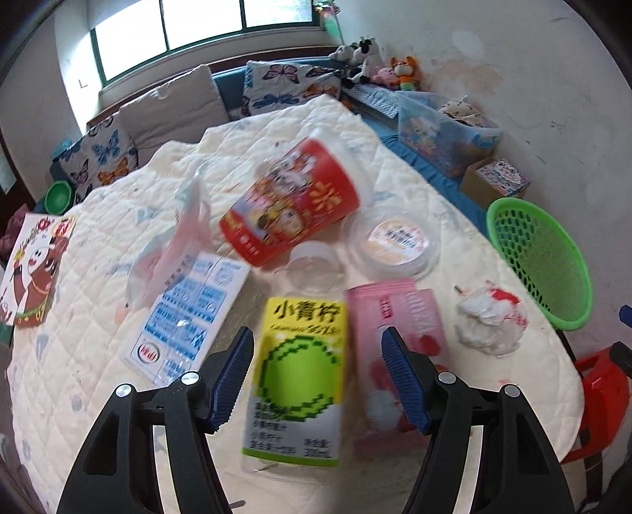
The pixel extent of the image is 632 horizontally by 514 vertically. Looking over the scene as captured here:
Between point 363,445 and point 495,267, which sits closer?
point 363,445

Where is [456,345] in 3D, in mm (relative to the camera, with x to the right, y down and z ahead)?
(114, 62, 167)

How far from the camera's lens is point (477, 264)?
0.210 metres

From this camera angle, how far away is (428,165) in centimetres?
85.4

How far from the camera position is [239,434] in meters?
0.136

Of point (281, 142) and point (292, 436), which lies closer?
point (292, 436)

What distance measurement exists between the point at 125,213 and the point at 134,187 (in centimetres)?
7.7

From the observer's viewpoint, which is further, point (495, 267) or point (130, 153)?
point (130, 153)

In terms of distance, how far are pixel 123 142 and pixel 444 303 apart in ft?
5.382

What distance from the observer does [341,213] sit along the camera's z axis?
0.624 feet

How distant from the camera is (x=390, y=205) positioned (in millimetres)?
262

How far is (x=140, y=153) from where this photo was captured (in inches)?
40.80

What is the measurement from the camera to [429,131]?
0.773 meters

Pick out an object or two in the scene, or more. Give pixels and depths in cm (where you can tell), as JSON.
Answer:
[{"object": "blue-white carton", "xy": [185, 316], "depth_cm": 14.6}, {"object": "crumpled red-stained tissue", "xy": [490, 320], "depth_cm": 13.7}, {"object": "red stool", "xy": [600, 399]}, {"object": "red paper cup", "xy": [292, 206], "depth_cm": 17.2}, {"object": "pink packet", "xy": [399, 312], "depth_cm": 16.3}, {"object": "picture book", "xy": [31, 269]}]

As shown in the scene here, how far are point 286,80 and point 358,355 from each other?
1481 millimetres

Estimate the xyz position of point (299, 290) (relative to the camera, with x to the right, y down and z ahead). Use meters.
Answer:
(-0.013, 0.017, 0.204)

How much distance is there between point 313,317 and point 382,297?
0.061 metres

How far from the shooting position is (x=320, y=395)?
0.378 feet
